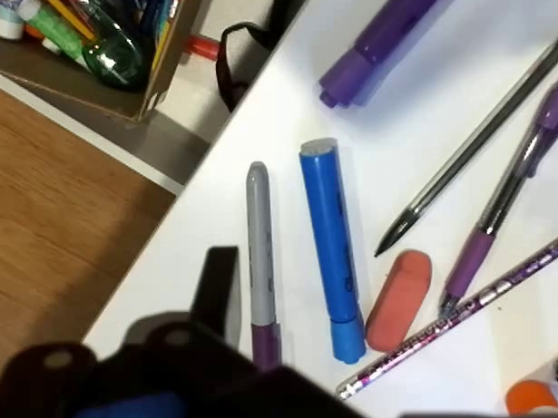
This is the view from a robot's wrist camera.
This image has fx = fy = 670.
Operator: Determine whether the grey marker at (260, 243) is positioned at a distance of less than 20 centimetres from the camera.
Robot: No
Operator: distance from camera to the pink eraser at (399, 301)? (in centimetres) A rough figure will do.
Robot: From where the picture was taken, the pink eraser at (399, 301) is about 36 centimetres away.
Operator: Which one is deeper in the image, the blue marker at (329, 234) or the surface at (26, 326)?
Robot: Depth comparison of the surface at (26, 326) and the blue marker at (329, 234): the farther is the surface at (26, 326).
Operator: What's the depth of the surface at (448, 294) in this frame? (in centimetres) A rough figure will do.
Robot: The estimated depth of the surface at (448, 294) from the camera is 37 centimetres.
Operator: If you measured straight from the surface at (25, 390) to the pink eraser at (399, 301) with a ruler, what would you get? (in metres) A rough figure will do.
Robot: Measured point to point, the surface at (25, 390) and the pink eraser at (399, 301) are 0.28 metres apart.
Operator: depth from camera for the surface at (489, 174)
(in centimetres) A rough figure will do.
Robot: The camera sees the surface at (489, 174) at a depth of 34 centimetres.
